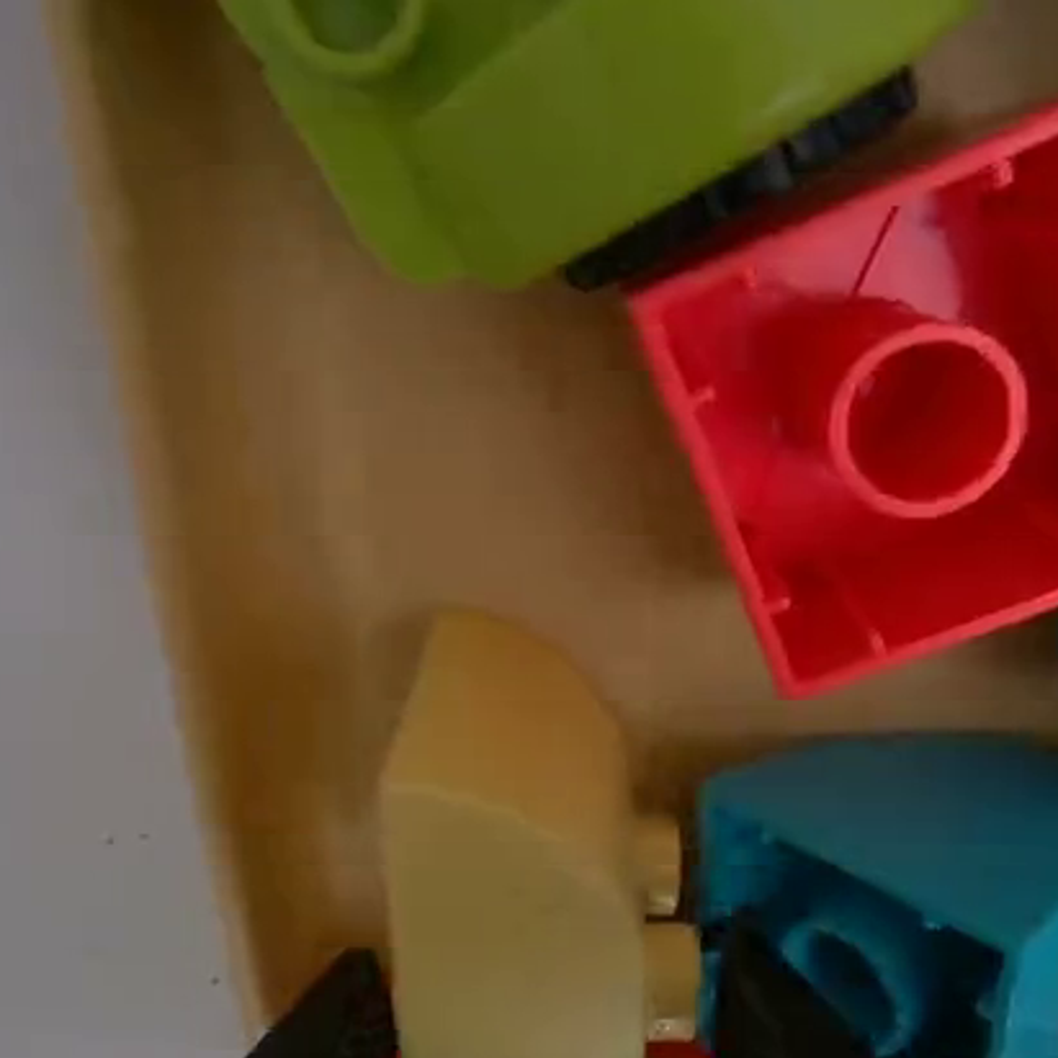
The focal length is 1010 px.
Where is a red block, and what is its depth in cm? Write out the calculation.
Pixel: (928, 384)
Endpoints: (874, 191), (1036, 614)
Size in pixels = sqrt((1036 - 874)^2 + (614 - 191)^2) = 453 px
Actual size ≈ 3.4 cm
Depth = focal length * actual size / size in pixels = 1010 * 3.4 / 453 = 7.6 cm
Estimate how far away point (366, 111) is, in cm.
7.1
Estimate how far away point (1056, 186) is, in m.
0.071
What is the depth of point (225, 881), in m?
0.116
